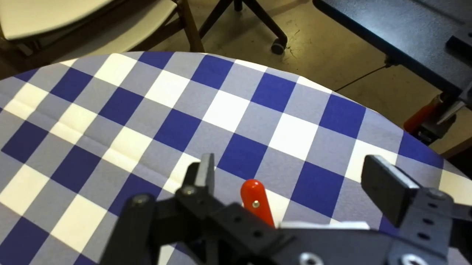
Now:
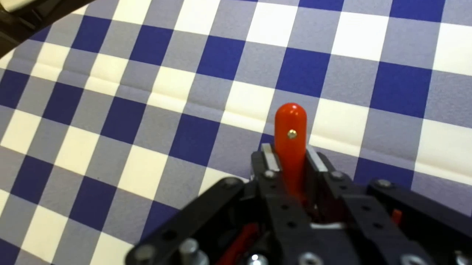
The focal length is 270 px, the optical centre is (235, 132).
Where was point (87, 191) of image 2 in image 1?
[20, 232]
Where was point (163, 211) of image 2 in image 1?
[86, 264]
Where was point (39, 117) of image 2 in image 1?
out of view
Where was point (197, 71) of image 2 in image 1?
[154, 137]
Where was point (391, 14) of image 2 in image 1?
[320, 124]
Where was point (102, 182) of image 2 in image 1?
[37, 225]
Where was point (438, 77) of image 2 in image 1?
[348, 184]
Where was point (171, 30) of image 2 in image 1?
[142, 97]
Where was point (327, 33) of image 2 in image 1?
[268, 128]
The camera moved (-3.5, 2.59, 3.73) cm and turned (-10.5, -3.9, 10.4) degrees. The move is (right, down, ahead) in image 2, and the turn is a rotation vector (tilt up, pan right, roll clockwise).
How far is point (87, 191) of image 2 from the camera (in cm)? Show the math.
Match in image 1: (20, 232)
Lens distortion: small
Without the rotation = (20, 232) rotated by (10.5, 3.9, -10.4) degrees = (74, 207)
Shift in y = 207 - 191 = 16 px
Pixels from centre = 207 - 132 = 75 px
Depth = (focal length * move down - pixels from centre * move ahead) / shift = (270 * 2.59 - 75 * 3.73) / 16 = (699.3 - 279.75) / 16 = 419.55 / 16 = 26.2 cm
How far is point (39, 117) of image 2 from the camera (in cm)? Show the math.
Match in image 1: out of view, so can't triangulate
Depth ≈ 30.6 cm
